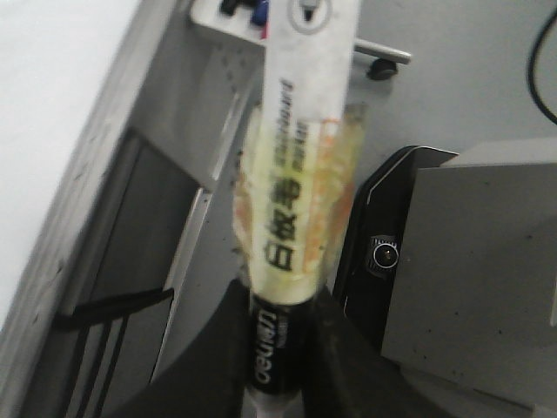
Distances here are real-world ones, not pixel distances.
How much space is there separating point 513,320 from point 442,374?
152 millimetres

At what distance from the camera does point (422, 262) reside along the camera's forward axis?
0.74 m

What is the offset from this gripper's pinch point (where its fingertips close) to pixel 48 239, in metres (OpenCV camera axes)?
(-0.112, -0.010, 0.094)

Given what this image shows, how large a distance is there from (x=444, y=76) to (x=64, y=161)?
1079mm

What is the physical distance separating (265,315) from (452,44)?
1196 millimetres

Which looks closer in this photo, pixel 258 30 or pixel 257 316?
pixel 257 316

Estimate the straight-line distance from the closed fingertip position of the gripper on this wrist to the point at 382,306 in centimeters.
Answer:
79.9

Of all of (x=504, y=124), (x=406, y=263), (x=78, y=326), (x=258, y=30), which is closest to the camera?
(x=78, y=326)

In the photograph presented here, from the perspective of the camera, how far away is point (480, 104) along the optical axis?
3.593 ft

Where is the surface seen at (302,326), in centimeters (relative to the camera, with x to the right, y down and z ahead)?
(0.5, 3.0, 9.7)

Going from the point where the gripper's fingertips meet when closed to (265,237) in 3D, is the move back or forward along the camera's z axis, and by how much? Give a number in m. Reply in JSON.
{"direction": "back", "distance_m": 0.029}

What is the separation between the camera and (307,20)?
0.229 ft

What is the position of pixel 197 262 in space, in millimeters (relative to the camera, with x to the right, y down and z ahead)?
(-199, 172, 1042)

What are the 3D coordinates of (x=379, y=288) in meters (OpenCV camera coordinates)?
(0.203, 0.197, 0.872)

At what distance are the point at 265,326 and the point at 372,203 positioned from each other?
87.4cm

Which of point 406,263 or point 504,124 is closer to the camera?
point 406,263

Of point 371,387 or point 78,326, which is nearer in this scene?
point 371,387

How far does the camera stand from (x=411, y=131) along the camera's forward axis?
1086mm

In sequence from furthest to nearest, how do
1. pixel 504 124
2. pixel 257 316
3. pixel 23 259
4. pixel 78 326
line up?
pixel 504 124 > pixel 78 326 > pixel 23 259 > pixel 257 316

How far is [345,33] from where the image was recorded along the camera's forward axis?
2.84 inches

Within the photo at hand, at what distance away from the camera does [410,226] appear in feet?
2.70

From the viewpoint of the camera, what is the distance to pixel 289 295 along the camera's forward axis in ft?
0.30

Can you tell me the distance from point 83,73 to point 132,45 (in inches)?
1.19

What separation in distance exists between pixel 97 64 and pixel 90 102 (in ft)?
0.06

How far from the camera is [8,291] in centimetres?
20.2

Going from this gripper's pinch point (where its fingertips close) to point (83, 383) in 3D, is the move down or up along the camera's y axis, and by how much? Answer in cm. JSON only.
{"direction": "down", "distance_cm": 12.7}

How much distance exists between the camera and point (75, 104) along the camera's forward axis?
0.21 meters
